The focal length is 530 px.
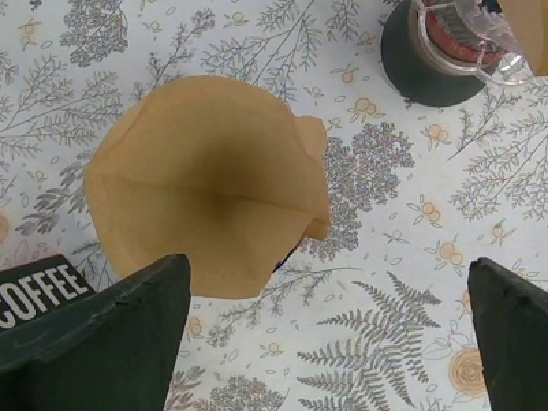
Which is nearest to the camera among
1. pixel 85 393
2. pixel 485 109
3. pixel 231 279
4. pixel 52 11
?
pixel 85 393

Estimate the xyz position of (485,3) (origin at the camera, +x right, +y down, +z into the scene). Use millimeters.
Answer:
(85, -82, 205)

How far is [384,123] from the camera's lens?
1.342 feet

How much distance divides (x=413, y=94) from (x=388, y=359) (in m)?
0.208

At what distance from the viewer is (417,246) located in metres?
0.410

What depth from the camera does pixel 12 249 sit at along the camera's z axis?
43.8cm

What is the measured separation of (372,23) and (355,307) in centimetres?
22.3

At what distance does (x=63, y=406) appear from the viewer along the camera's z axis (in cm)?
8.5

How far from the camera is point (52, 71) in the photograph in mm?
431

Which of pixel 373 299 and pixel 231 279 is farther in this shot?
pixel 373 299

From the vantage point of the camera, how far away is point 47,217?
0.435 meters

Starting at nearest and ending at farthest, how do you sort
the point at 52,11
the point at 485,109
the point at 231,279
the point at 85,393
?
the point at 85,393 → the point at 231,279 → the point at 485,109 → the point at 52,11

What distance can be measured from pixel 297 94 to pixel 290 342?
0.636 ft

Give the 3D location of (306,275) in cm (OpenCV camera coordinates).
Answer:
(2.7, 5.4, 41.9)

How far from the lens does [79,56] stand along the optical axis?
428 millimetres

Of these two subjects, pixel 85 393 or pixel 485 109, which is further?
pixel 485 109

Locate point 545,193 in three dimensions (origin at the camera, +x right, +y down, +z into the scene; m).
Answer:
(0.215, -0.010, 0.400)

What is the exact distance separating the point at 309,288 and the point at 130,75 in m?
0.216

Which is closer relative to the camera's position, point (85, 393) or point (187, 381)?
point (85, 393)

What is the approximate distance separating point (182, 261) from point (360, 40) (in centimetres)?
31.1

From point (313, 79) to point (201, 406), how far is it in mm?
271

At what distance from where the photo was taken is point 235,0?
0.416m

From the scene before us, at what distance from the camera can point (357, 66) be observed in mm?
410
